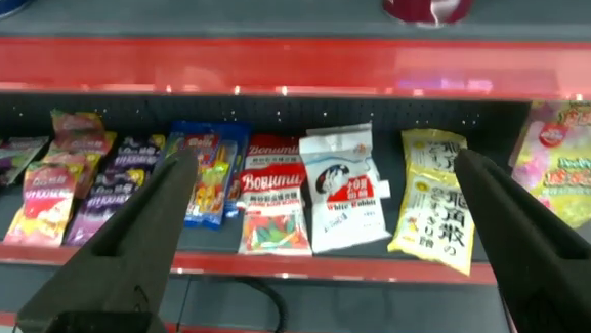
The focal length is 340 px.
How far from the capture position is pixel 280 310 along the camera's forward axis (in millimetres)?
884

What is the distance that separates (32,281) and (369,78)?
1.149 meters

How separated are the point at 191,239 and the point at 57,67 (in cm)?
39.3

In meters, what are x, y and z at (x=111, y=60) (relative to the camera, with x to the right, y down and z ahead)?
(-0.140, -0.080, 0.259)

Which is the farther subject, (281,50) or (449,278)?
(449,278)

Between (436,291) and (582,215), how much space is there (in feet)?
1.492

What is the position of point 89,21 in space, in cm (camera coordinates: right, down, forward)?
(-16.3, -11.5, 27.1)

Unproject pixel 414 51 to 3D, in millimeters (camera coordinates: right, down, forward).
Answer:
(85, -82, 242)

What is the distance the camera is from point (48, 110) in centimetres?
75.0

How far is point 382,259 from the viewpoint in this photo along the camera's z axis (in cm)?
56.6

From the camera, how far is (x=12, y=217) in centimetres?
65.3

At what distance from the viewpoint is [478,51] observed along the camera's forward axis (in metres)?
0.240

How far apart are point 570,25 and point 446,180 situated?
1.389 feet

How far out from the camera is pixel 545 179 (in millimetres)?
515

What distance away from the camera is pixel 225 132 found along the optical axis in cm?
70.6

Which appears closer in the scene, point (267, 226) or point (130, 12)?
point (130, 12)

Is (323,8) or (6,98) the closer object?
(323,8)

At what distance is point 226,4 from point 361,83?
0.422 ft

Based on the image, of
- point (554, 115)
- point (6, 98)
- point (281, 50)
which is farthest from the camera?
point (6, 98)

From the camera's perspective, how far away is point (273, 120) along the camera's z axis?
724 millimetres

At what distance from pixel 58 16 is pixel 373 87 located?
0.260 meters

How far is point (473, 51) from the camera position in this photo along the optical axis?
24.0 centimetres

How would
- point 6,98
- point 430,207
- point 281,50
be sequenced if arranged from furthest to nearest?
point 6,98 > point 430,207 > point 281,50
